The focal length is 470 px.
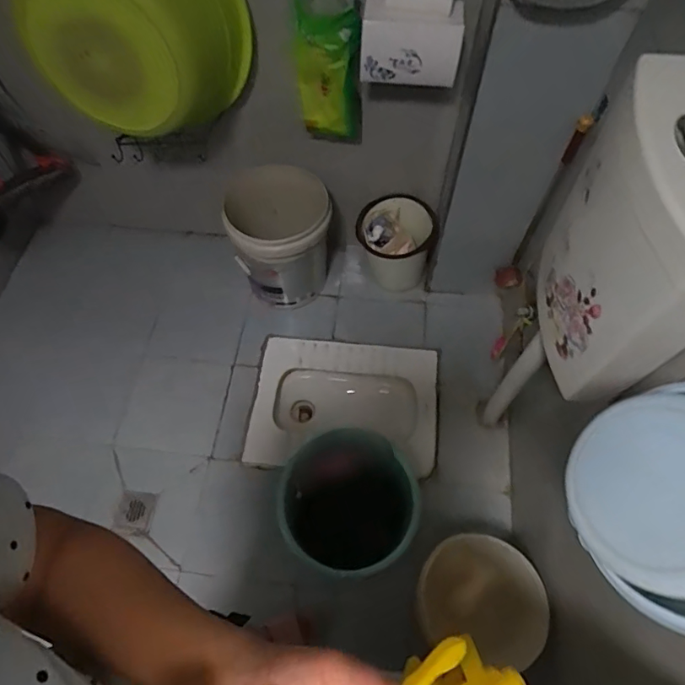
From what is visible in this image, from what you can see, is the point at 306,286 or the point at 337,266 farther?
the point at 337,266

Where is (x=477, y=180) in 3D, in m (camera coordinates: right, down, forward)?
(0.365, -0.435, 1.279)

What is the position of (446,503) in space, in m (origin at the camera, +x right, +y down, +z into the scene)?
(0.295, 0.454, 1.343)

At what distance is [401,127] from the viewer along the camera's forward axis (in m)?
1.30

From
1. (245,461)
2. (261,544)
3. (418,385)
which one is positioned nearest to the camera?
(261,544)

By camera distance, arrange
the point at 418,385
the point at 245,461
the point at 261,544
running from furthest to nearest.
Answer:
1. the point at 418,385
2. the point at 245,461
3. the point at 261,544

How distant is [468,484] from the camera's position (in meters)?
1.35

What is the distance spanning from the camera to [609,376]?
71.7 cm

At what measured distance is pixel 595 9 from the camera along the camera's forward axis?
2.893 feet

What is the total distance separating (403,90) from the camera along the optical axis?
116.1 centimetres

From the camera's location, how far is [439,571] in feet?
3.95

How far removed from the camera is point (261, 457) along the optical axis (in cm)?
138.3

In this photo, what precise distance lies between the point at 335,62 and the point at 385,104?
161 millimetres

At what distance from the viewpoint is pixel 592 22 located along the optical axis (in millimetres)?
908

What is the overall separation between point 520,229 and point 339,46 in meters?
0.70

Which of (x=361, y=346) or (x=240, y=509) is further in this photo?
(x=361, y=346)

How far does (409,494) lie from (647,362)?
563 mm

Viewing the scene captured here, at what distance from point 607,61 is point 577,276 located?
560mm

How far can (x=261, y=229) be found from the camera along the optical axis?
1.64 m

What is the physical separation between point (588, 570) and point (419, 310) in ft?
3.19

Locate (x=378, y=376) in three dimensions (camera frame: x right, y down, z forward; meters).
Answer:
(0.117, 0.112, 1.552)

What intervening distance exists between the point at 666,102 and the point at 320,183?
3.239ft

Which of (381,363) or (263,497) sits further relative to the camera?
(381,363)
